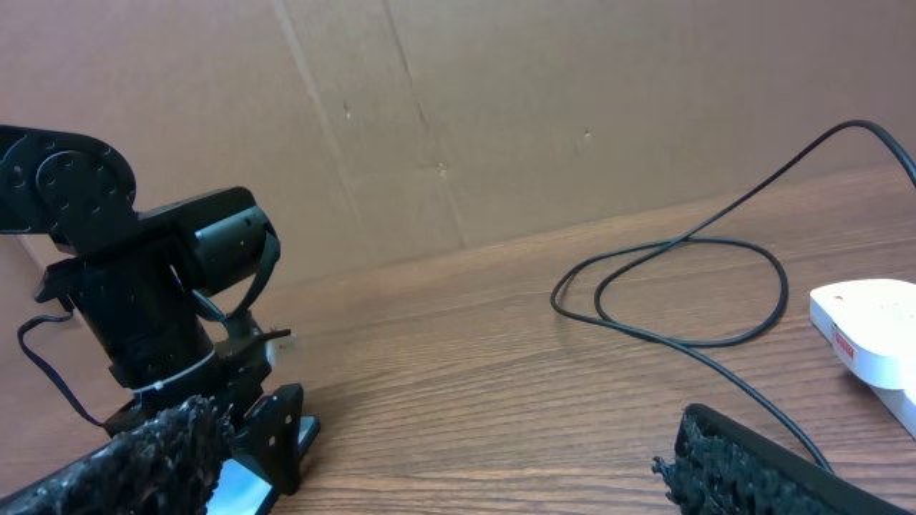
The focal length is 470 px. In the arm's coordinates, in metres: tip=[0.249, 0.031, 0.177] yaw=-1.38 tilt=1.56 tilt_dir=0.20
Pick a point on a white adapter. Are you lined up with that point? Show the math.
White adapter: at (863, 309)
Going straight down, the gripper lands: below the image
Offset right in the image: about 0.224 m
Offset up in the image: about 0.183 m
Image right, in the arm's axes = (cos(yaw), sin(yaw)) = (cos(-1.38), sin(-1.38)) = (0.190, -0.982)
Image up, in the arm's axes = (-sin(yaw), cos(yaw)) = (0.982, 0.190)
Move = offset right * image right + offset up * image up = 0.224 * (0.190, -0.982) + 0.183 * (0.982, 0.190) = (0.222, -0.185) m
New position = tip + move = (0.249, 0.031) + (0.222, -0.185) = (0.471, -0.154) m
Distance to move = sqrt(0.222^2 + (-0.185)^2) = 0.289 m
Lined up (within 0.02 m)? 0.289 >= 0.02, so no
